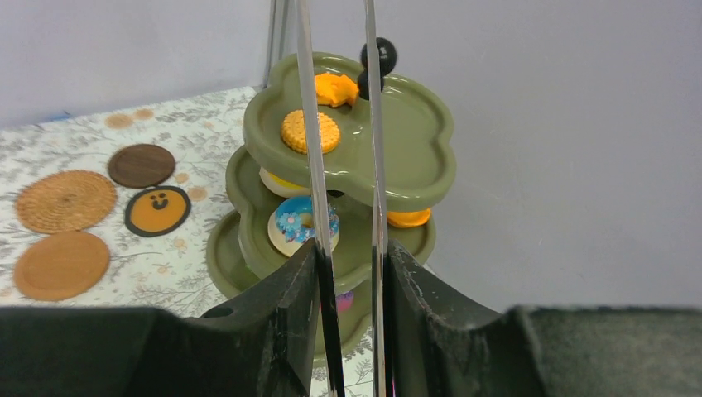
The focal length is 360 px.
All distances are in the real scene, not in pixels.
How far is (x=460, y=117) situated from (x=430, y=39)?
0.356 feet

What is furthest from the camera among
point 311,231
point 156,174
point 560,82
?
point 156,174

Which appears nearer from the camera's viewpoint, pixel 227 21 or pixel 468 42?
pixel 468 42

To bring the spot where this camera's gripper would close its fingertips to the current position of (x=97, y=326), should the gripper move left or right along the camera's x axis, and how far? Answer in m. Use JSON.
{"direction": "left", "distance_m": 0.023}

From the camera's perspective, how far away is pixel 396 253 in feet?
0.40

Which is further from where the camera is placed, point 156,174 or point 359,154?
point 156,174

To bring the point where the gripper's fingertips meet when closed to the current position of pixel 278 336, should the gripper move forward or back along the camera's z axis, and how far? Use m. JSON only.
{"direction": "back", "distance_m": 0.086}

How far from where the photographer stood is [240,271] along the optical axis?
1.509 feet

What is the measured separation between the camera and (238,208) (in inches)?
14.29

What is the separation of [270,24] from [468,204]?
49.4cm

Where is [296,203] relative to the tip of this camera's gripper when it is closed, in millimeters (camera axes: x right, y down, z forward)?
(-56, -17, 202)

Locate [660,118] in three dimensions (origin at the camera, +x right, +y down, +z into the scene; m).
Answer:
(0.273, -0.075, 0.316)

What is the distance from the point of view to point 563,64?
0.36 meters

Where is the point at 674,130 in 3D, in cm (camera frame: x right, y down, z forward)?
(28.2, -6.4, 31.2)

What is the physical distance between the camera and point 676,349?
3.1 cm

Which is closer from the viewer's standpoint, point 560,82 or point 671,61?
point 671,61

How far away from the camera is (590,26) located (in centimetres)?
33.0

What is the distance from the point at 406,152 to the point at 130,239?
14.82 inches

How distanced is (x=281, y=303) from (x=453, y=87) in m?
0.44

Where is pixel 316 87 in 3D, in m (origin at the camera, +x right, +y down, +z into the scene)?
(-0.034, -0.104, 0.321)

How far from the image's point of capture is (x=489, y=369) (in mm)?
37

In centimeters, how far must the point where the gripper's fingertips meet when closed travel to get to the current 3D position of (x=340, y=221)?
23.3

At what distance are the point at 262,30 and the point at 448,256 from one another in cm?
53.3

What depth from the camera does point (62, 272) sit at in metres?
0.41

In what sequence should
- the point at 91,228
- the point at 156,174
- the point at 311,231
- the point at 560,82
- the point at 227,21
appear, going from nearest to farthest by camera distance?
the point at 311,231 < the point at 560,82 < the point at 91,228 < the point at 156,174 < the point at 227,21

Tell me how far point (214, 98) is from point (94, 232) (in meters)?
0.33

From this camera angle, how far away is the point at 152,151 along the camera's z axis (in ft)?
1.81
